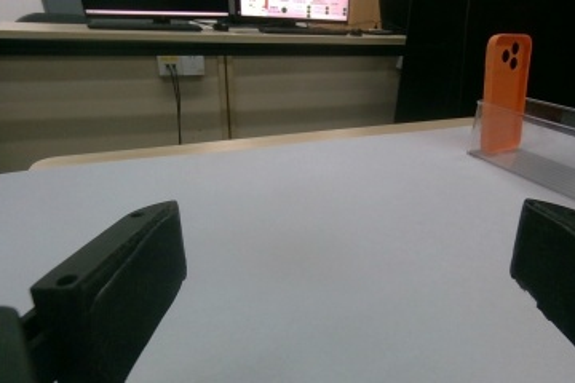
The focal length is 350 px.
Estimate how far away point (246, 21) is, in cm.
169.1
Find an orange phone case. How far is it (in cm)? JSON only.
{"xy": [508, 47], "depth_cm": 44.9}
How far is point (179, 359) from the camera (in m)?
0.18
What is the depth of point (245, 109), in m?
1.57
